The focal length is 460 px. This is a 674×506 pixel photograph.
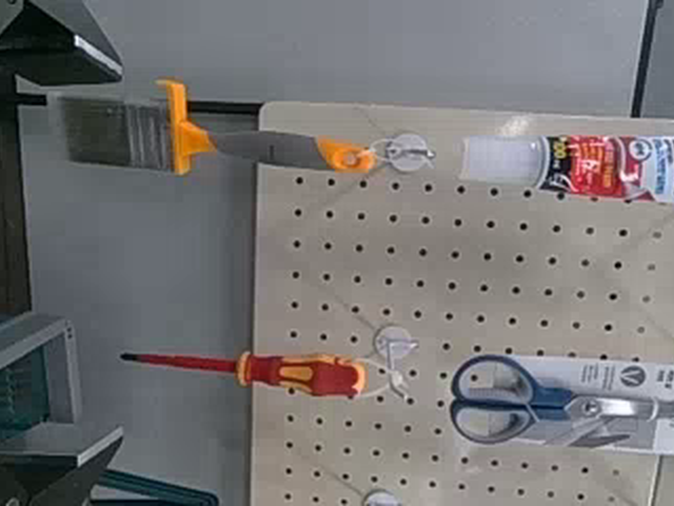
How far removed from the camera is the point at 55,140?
13.58 inches

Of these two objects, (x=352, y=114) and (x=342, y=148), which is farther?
(x=352, y=114)

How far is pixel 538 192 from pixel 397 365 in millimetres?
202

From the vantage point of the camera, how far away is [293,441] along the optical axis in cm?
45.2

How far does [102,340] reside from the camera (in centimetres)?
49.3

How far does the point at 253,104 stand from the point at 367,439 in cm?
33.9

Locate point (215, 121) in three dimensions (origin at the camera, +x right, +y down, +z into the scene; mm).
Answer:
(-116, -126, 441)

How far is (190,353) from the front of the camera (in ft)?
1.587

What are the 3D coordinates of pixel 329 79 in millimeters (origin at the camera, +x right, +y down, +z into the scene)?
(-7, -166, 437)

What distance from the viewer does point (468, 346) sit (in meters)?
0.422

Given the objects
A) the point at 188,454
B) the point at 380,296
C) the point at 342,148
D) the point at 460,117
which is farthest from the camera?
the point at 188,454

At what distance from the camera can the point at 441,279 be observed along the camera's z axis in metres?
0.416

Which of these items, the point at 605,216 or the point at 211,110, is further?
the point at 211,110

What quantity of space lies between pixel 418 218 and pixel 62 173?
358 mm

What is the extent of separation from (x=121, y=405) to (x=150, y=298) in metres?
0.132

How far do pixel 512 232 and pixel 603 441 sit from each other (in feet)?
0.590

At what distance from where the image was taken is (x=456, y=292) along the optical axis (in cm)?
41.6

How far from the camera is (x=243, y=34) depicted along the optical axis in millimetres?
438

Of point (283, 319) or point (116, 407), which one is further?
point (116, 407)

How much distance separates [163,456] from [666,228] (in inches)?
21.85

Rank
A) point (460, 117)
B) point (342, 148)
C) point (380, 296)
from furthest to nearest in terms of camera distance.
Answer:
point (380, 296), point (460, 117), point (342, 148)

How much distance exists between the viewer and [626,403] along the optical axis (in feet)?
1.069

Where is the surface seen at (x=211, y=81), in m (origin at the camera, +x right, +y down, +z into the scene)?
(-0.121, -0.167, 0.447)
